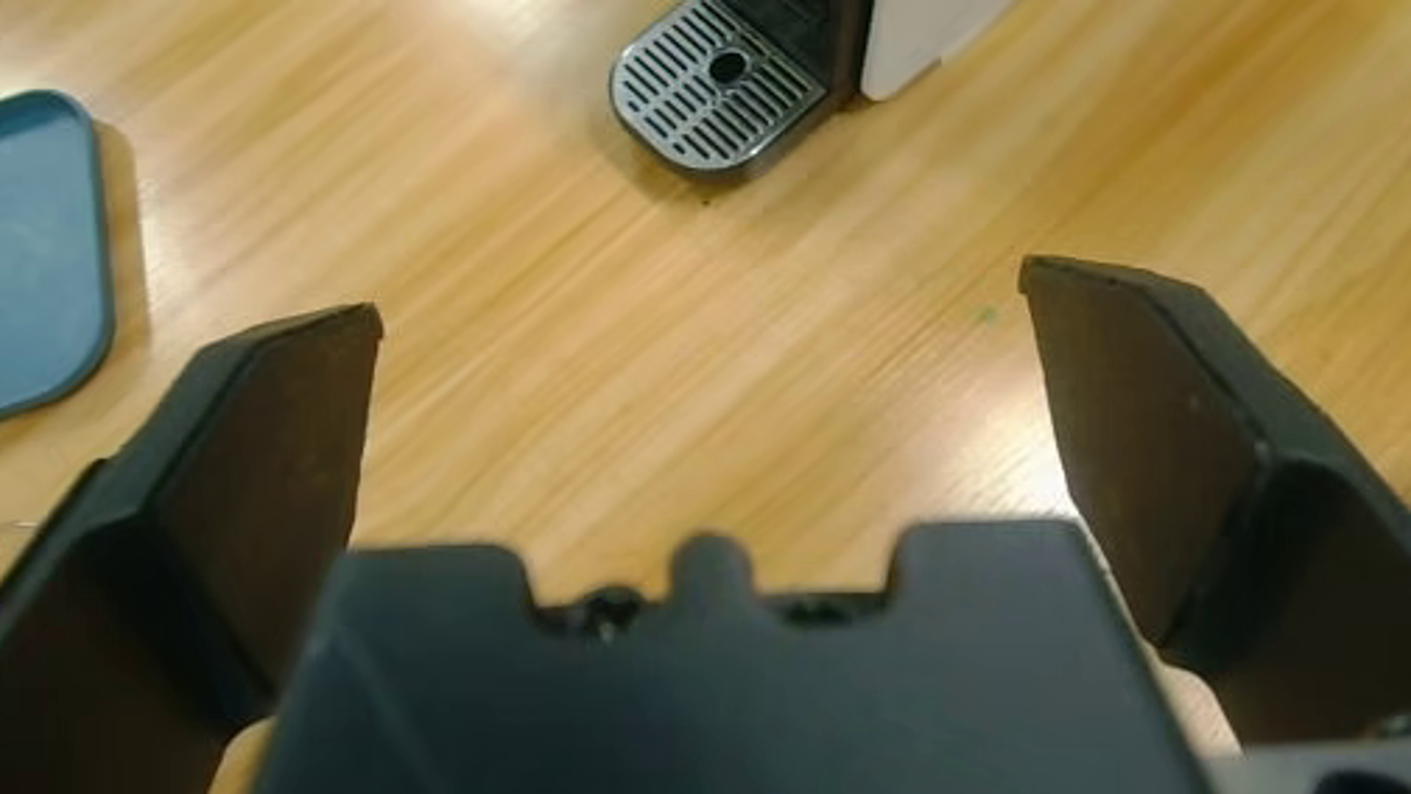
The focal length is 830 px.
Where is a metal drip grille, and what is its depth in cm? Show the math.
Pixel: (708, 90)
Edge pixels: (651, 148), (761, 37)
Size in pixels = √((761 - 651)² + (148 - 37)²) = 156 px
Real size ≈ 7.4 cm
Distance from the camera = focal length × real size / size in pixels = 830 × 7.4 / 156 = 39.4 cm
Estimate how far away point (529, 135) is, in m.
0.401
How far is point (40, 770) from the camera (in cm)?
6.5
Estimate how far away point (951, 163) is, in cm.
37.9
